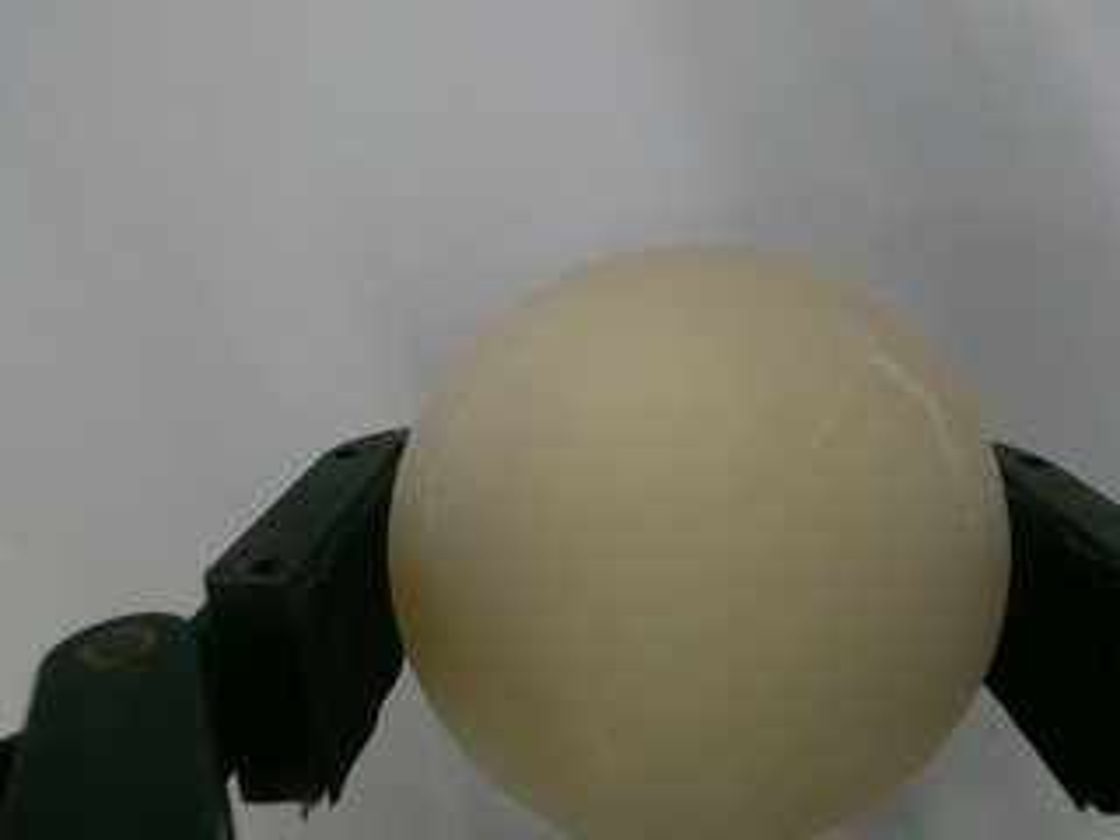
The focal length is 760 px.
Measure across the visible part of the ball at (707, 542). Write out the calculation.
True size ≈ 6.1 cm
Endpoints: (390, 542), (1006, 542)
Size in pixels = 1006 - 390 = 616 px
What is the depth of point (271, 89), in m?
0.124
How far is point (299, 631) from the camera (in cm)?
6.4
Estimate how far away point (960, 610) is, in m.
0.073
